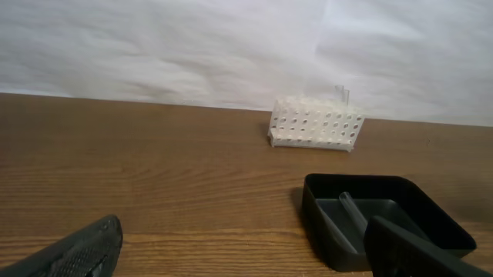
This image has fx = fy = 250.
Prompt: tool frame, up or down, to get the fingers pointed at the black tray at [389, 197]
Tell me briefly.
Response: Move down.

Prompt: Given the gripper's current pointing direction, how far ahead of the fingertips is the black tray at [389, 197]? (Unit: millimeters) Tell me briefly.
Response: Estimated 258 millimeters.

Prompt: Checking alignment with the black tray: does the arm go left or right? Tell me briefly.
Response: Right, I think.

